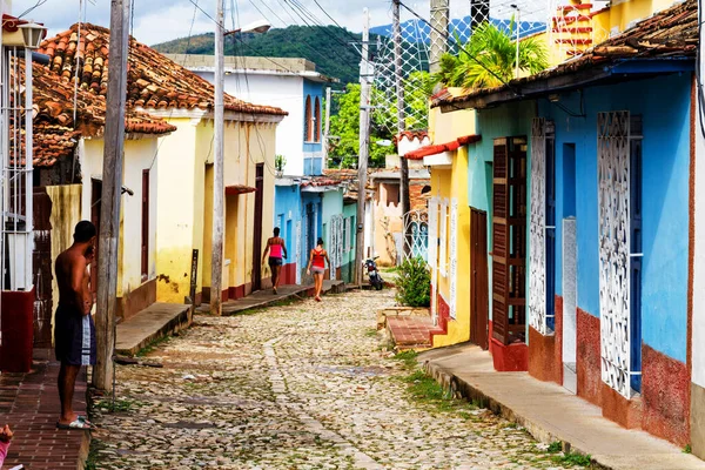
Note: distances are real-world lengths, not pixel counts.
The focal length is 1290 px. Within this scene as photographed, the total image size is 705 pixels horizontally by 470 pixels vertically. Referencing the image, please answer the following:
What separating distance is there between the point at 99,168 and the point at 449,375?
6.27m

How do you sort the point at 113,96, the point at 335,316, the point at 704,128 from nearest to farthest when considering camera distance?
the point at 704,128, the point at 113,96, the point at 335,316

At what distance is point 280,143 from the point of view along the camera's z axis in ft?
125

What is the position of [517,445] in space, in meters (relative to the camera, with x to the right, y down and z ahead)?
(1.24, 1.59, 9.69)

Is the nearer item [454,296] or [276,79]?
[454,296]

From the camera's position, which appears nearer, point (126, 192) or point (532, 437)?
point (532, 437)

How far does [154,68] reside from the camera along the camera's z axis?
2602cm

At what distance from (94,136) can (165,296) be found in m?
8.03

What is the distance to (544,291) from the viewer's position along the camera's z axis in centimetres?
1284

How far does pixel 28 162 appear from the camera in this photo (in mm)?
11930

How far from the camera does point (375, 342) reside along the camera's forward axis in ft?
64.5

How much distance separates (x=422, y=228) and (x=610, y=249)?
1287 inches

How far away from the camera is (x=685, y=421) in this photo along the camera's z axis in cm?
832

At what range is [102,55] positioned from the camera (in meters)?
24.8

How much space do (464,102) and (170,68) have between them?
14266 mm

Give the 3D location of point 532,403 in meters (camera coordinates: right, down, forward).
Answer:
(1.56, 1.46, 11.14)

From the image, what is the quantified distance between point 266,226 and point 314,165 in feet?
27.6

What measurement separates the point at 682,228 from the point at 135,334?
1034 cm

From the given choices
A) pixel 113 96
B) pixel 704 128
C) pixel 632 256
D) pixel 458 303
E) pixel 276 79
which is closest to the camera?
pixel 704 128

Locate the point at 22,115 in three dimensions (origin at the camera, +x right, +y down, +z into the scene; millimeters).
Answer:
(-3753, -1358, 14633)

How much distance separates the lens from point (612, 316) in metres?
9.95

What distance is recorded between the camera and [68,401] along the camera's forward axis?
9.28 m

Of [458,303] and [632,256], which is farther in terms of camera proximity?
[458,303]
